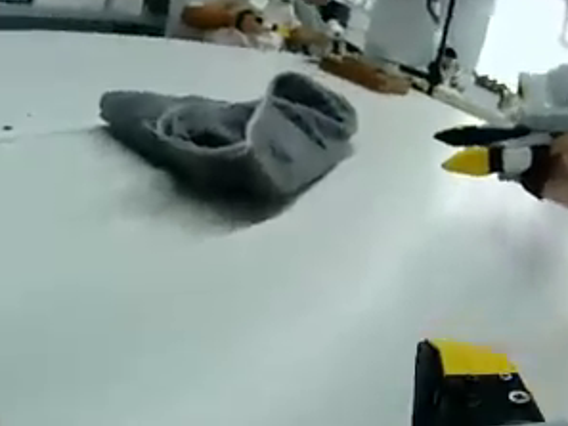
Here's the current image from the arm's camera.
**From the camera's point of view, which is nearer: the surface at (88, 214) or the surface at (503, 289)?**
The surface at (88, 214)

**For the surface at (318, 417) and the surface at (364, 2), which is farther from the camera?**
The surface at (364, 2)

**The surface at (500, 205) is how far from the camera? Give it in mm.**
535 mm

**What is the direct line distance between the surface at (364, 2) and the surface at (503, 289)? Give it in mm.**
4871 mm

